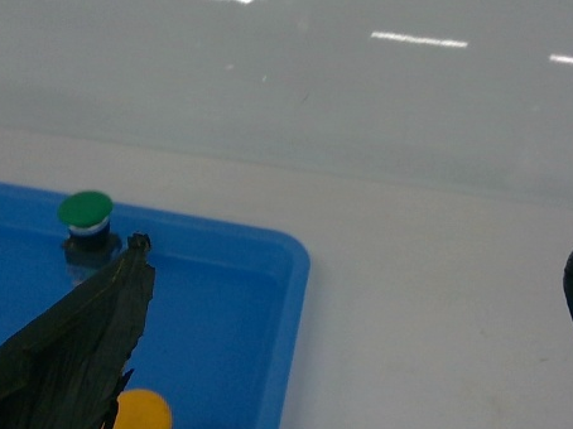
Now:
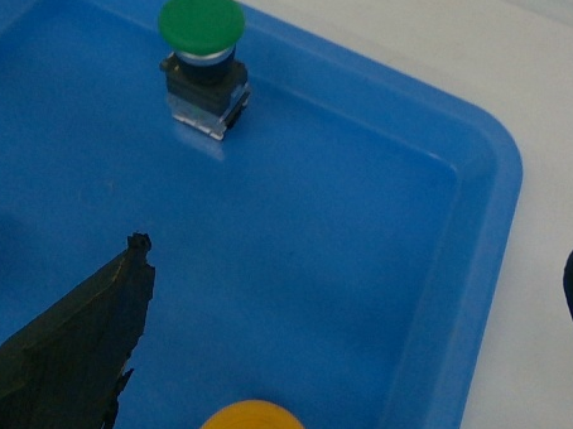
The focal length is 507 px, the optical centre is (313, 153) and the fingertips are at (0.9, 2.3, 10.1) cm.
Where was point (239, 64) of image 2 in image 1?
[114, 235]
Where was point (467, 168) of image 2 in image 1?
[277, 272]
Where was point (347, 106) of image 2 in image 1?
[198, 253]
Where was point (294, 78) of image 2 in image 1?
[165, 244]
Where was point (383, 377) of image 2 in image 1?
[233, 416]
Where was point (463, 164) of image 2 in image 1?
[275, 270]
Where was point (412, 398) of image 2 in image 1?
[248, 414]
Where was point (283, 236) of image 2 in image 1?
[158, 342]
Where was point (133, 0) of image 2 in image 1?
[36, 216]
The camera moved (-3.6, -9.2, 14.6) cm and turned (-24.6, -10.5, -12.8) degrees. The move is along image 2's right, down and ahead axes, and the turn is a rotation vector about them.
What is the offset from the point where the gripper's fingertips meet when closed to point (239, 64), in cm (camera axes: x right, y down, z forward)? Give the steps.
Same point in image 1: (114, 235)
Lens distortion: small
With the camera's turn undone = (114, 235) rotated by (24.6, 10.5, 12.8) degrees = (222, -20)
Shift in y = -20 − 64 = -84 px
Pixels from centre = -20 − 153 = -173 px
Depth = (focal length × move down − pixels from centre × move ahead) / shift = (507 × (-9.2) − (-173) × 14.6) / (-84) = (-4664.4 − (-2525.8)) / (-84) = -2138.6 / (-84) = 25.5 cm
Right of the camera = (x − centre x) × depth / focal length = (239 − 313) × 25.5 / 507 = -3.7 cm
Down from the camera = (y − centre y) × depth / focal length = (64 − 153) × 25.5 / 507 = -4.5 cm
Offset = (right, down, depth) − fingertips = (-3.7, -4.5, 25.5) − (0.9, 2.3, 10.1) = (-4.6, -6.8, 15.4) cm
Between the fingers? no
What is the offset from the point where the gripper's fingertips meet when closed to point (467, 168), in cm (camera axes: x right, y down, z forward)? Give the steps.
Same point in image 1: (277, 272)
Lens distortion: small
With the camera's turn undone = (277, 272) rotated by (24.6, 10.5, 12.8) degrees = (370, 52)
Shift in y = 52 − 168 = -116 px
Pixels from centre = 52 − 153 = -101 px
Depth = (focal length × move down − pixels from centre × move ahead) / shift = (507 × (-9.2) − (-101) × 14.6) / (-116) = (-4664.4 − (-1474.6)) / (-116) = -3189.8 / (-116) = 27.5 cm
Right of the camera = (x − centre x) × depth / focal length = (467 − 313) × 27.5 / 507 = 8.4 cm
Down from the camera = (y − centre y) × depth / focal length = (168 − 153) × 27.5 / 507 = 0.8 cm
Offset = (right, down, depth) − fingertips = (8.4, 0.8, 27.5) − (0.9, 2.3, 10.1) = (7.5, -1.5, 17.4) cm
Between the fingers? no
